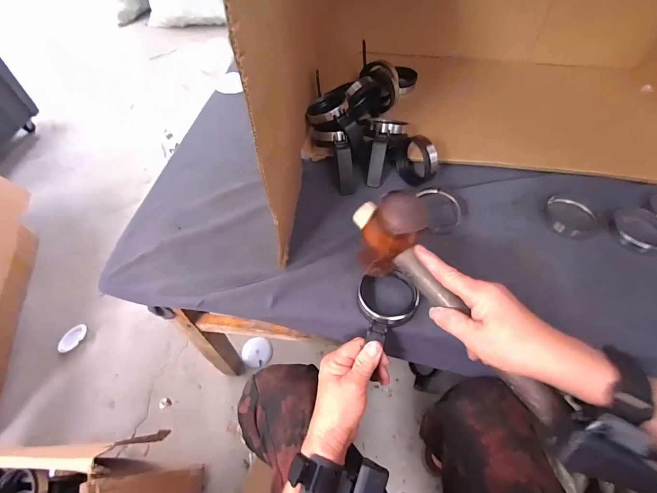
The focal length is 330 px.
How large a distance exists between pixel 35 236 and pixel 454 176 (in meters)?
1.194

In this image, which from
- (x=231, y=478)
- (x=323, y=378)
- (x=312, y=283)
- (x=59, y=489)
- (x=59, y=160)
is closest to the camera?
(x=323, y=378)

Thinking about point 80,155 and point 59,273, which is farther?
point 80,155

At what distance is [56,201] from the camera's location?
3.484ft

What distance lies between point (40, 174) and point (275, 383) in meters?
1.398

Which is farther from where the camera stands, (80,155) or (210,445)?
(80,155)

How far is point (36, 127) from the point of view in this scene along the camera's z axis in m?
1.395

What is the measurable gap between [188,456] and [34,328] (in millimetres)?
560

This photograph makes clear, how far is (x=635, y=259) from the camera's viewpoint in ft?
1.379

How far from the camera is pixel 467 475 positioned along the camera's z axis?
15.69 inches

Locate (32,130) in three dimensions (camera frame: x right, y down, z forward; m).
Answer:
(-1.245, -0.490, 1.390)

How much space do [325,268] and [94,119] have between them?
1513 millimetres

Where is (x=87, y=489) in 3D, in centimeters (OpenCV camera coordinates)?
(-28.2, 28.5, 38.7)

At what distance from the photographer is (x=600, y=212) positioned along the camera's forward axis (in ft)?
1.489

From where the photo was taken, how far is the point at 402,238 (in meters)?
0.343

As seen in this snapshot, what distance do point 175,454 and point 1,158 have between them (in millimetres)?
1334

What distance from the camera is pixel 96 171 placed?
4.400 ft

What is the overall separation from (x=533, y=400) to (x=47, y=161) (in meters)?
1.675

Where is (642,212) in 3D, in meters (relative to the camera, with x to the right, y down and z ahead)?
(0.433, -0.047, 0.456)

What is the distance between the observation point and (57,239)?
1062 millimetres

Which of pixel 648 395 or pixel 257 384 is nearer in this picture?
pixel 648 395

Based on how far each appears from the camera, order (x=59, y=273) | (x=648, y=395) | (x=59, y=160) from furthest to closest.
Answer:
(x=59, y=160) > (x=59, y=273) > (x=648, y=395)

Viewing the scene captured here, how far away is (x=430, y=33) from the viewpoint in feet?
2.289
